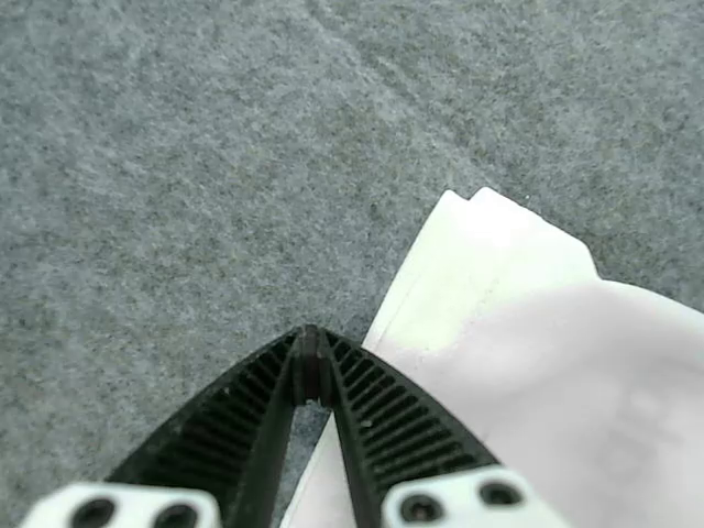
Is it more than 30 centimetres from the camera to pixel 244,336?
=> no
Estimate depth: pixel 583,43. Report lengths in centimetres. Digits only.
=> 15.8
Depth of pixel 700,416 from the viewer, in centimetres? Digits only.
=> 13.0
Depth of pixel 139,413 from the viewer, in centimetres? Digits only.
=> 14.0
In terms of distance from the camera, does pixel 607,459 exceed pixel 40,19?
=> no
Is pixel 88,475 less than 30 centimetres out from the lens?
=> yes
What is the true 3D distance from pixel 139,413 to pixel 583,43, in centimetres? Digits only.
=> 17.4
